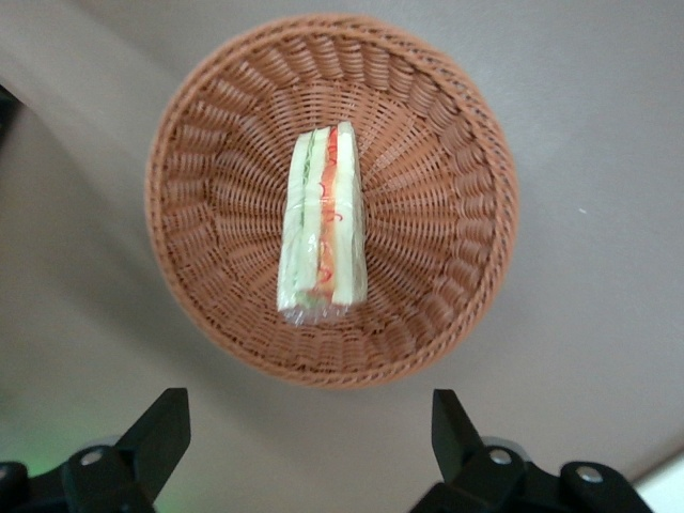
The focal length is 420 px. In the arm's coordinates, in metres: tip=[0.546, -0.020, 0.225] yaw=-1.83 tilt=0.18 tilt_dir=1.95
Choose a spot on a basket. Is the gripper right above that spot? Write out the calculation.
Basket: pixel (438, 173)
Where the gripper would land: (348, 300)
Error right in the image ≈ 0.061 m
Error up in the image ≈ 0.071 m
Image right, in the arm's axes = (cos(yaw), sin(yaw)) = (cos(-1.83), sin(-1.83)) = (-0.256, -0.967)
Image up, in the arm's axes = (-sin(yaw), cos(yaw)) = (0.967, -0.256)
Move = error right × image right + error up × image up = 0.061 × (-0.256, -0.967) + 0.071 × (0.967, -0.256) = (0.053, -0.077) m
Target = tip + move = (0.546, -0.020) + (0.053, -0.077) = (0.599, -0.097) m
Length of the move = √(0.053² + (-0.077)²) = 0.093 m
Lined up (within 0.02 m)? 0.093 ≥ 0.02, so no
